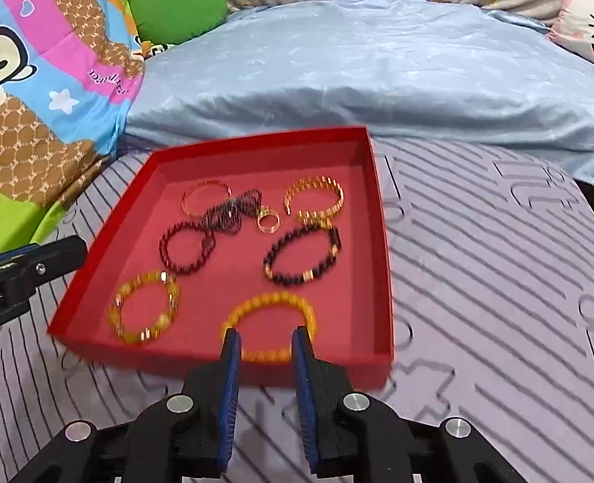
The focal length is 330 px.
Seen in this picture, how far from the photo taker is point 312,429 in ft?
0.235

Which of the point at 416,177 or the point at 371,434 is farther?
the point at 416,177

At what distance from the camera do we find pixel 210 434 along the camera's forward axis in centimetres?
6.7

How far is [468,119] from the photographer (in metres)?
0.406

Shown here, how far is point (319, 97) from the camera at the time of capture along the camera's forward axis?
44.4 cm

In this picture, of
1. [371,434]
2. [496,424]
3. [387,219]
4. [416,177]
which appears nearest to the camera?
[371,434]

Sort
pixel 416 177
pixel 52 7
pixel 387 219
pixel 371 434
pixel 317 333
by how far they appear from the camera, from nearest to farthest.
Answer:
pixel 371 434 → pixel 317 333 → pixel 387 219 → pixel 416 177 → pixel 52 7

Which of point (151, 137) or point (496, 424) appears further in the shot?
point (151, 137)

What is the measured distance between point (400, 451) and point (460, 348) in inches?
6.54

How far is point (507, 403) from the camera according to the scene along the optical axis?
164 mm

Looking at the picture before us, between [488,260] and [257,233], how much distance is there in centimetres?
20.3

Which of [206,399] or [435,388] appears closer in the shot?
[206,399]

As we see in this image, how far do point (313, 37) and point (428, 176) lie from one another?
51.5 centimetres

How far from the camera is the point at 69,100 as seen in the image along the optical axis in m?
0.471

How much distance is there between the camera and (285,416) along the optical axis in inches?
7.34

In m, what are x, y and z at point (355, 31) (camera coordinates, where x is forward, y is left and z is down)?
(0.665, -0.147, -0.491)

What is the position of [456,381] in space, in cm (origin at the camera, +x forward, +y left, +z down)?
(18.4, -10.4, 8.7)

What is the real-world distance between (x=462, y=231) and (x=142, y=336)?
278 millimetres

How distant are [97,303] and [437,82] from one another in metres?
0.510

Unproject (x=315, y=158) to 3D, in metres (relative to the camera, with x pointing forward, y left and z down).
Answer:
(0.344, -0.021, -0.087)

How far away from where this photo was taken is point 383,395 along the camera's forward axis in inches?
7.38

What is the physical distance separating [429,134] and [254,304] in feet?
1.182

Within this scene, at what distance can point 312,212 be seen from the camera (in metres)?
0.297
